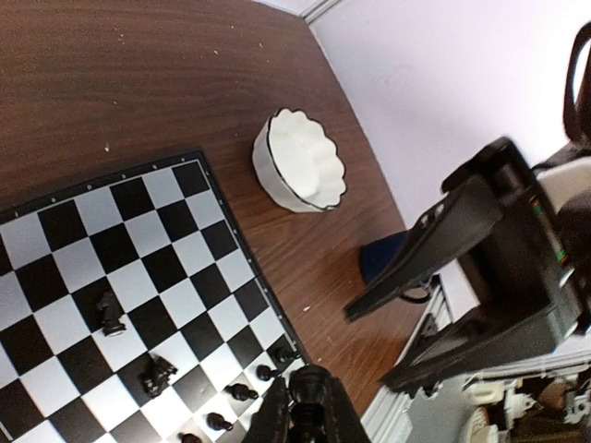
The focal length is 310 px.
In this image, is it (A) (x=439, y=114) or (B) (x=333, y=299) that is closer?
(B) (x=333, y=299)

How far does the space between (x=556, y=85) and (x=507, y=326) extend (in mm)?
586

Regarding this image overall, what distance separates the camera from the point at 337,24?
626mm

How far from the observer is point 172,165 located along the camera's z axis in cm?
26.2

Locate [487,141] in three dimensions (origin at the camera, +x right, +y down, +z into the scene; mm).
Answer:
(362, -176, 527)

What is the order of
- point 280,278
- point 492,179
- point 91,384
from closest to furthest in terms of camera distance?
point 492,179 → point 91,384 → point 280,278

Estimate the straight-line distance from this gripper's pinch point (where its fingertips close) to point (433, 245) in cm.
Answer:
7.0

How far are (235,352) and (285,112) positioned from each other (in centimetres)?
27.9

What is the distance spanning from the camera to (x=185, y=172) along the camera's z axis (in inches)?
10.66

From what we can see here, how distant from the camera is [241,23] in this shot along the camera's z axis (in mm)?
429

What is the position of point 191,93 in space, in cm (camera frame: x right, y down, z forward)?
(-13.0, -15.8, 31.9)

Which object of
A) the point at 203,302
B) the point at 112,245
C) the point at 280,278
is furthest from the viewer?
the point at 280,278

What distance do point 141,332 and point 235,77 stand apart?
33.7 cm

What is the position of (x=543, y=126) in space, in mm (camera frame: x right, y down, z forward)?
(457, -198, 452)

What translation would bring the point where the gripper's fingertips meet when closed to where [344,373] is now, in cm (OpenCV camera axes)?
(5.1, 13.2, 28.0)

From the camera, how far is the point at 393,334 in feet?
1.595

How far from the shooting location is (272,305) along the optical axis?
0.991ft

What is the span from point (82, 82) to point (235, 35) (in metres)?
0.269

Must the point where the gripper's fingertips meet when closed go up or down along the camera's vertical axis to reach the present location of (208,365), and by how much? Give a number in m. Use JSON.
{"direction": "down", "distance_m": 0.058}

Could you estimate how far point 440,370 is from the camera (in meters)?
0.113

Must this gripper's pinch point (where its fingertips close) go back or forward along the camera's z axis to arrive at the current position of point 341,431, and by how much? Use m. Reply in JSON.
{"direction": "back", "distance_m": 0.030}

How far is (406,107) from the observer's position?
0.604 metres

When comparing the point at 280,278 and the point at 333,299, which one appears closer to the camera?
the point at 280,278

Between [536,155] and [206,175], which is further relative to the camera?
[536,155]

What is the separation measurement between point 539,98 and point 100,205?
0.691 meters

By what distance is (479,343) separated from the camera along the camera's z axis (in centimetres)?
10.9

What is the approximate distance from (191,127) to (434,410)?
64.7 cm
